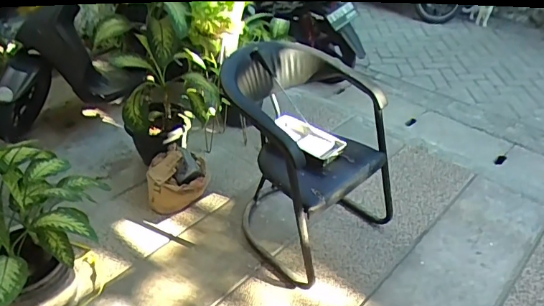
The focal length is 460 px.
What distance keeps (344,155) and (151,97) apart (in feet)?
3.454

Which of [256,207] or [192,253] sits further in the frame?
[256,207]

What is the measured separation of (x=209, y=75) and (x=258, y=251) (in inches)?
33.13

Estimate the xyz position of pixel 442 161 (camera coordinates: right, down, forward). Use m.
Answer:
(1.014, 0.053, 2.715)

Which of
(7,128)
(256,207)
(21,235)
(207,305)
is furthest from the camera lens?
(7,128)

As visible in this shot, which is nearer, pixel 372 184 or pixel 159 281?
pixel 159 281

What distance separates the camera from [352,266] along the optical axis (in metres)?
1.993

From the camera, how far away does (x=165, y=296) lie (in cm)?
183.3

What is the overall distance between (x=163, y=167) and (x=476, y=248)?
151.1 cm

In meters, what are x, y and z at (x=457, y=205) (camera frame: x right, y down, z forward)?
(0.965, 0.274, 2.373)

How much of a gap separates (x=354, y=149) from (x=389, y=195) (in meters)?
0.384

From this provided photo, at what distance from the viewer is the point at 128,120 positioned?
7.371 ft

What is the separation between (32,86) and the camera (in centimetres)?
254.2

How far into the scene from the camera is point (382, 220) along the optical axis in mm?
2243

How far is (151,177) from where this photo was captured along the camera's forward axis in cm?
216.5

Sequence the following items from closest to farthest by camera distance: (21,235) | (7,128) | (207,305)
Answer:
(21,235) < (207,305) < (7,128)

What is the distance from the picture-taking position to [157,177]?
2.147 meters

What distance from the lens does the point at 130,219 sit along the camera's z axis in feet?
7.072

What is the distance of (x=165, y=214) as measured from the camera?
2196 millimetres

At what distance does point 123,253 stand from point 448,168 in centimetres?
185.6

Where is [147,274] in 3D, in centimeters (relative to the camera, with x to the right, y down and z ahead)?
(-52.8, 51.6, 193.4)

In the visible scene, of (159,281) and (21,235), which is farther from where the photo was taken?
(159,281)

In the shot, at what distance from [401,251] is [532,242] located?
2.082 ft
